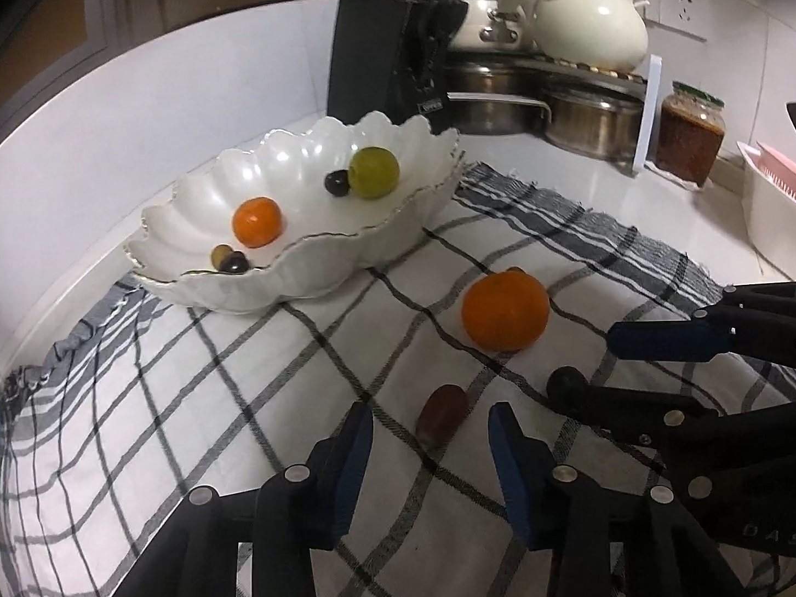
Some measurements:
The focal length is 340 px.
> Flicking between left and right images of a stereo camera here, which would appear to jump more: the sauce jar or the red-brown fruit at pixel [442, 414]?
the red-brown fruit
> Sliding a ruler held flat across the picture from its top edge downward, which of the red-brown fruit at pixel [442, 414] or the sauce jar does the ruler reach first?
the sauce jar
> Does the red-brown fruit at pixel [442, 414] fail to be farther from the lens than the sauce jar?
yes
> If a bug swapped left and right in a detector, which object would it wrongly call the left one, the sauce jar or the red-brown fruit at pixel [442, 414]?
the sauce jar
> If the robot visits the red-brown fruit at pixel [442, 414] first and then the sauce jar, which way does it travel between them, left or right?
right
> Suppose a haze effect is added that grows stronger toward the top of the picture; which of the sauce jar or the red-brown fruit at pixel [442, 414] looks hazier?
the sauce jar
